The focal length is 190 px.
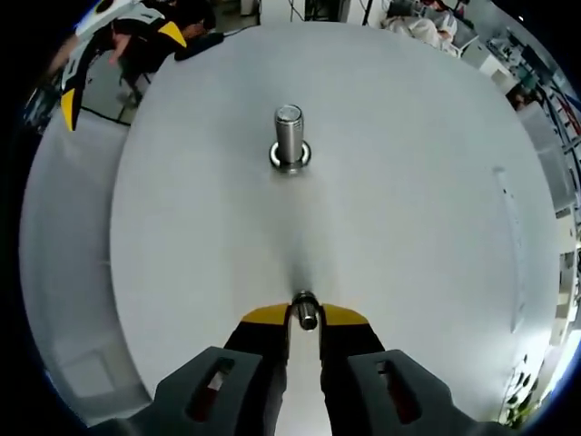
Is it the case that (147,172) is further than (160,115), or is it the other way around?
(160,115)

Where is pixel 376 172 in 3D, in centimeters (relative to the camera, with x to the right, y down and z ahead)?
(7.6, -4.8, 17.2)

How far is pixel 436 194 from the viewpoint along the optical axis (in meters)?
0.168

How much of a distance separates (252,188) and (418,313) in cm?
19.7

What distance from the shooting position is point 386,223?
161 millimetres

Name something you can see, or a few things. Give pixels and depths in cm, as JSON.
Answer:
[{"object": "large bolt", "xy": [290, 137], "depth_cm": 12.2}, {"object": "small bolt", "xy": [307, 313], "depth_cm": 11.1}]

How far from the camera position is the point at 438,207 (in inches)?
6.51

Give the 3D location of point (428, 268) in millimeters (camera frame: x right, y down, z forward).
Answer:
(126, 45, 152)

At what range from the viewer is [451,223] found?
0.530ft

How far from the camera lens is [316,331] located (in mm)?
140

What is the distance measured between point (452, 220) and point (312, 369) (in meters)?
0.207

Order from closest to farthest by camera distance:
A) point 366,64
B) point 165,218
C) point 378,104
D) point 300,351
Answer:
1. point 300,351
2. point 165,218
3. point 378,104
4. point 366,64

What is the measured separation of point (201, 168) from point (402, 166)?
208 millimetres

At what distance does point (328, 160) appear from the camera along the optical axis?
0.175m

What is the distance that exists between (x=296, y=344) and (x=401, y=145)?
225 millimetres

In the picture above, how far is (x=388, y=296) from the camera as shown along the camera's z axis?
0.147 metres

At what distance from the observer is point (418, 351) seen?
13.3cm
